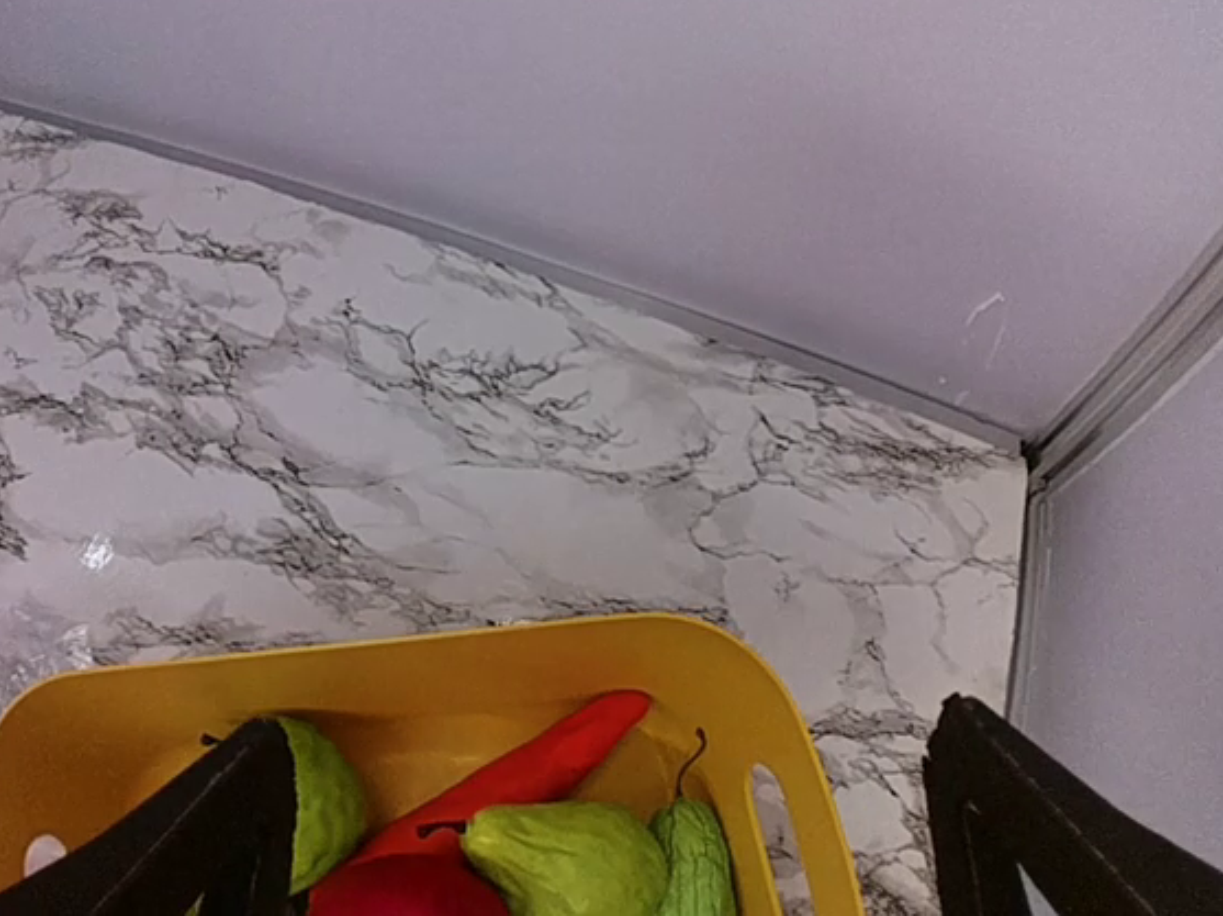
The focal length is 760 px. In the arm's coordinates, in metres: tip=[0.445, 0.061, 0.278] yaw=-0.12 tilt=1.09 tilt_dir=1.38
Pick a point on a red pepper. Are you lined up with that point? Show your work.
Red pepper: at (545, 767)
Where the gripper would land if lowered vertically: (543, 826)
Error right in the picture ≈ 0.003 m
Error up in the picture ≈ 0.027 m
Picture right, in the arm's axes = (cos(yaw), sin(yaw)) = (cos(-0.12), sin(-0.12)) = (0.993, -0.120)
Picture up, in the arm's axes = (-sin(yaw), cos(yaw)) = (0.120, 0.993)
Move = error right · picture right + error up · picture up = 0.003 · (0.993, -0.120) + 0.027 · (0.120, 0.993) = (0.006, 0.026) m
Target = tip + move = (0.445, 0.061) + (0.006, 0.026) = (0.451, 0.087) m
Distance to move = √(0.006² + 0.026²) = 0.027 m
Lined up (within 0.02 m)? 0.027 ≥ 0.02, so no
